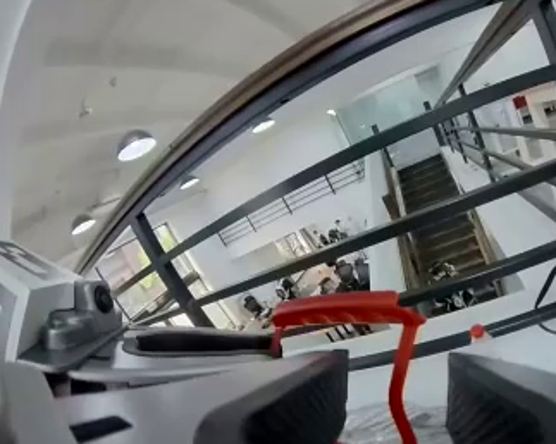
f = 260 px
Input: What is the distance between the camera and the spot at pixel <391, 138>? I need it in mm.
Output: 439 millimetres
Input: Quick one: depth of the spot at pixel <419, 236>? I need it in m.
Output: 4.482 metres
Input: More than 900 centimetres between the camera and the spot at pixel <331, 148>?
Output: No
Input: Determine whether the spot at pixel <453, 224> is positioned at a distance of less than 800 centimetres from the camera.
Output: Yes
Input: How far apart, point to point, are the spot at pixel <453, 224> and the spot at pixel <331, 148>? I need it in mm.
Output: 3882 millimetres
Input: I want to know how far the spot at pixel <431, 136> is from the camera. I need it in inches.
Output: 209.5 inches
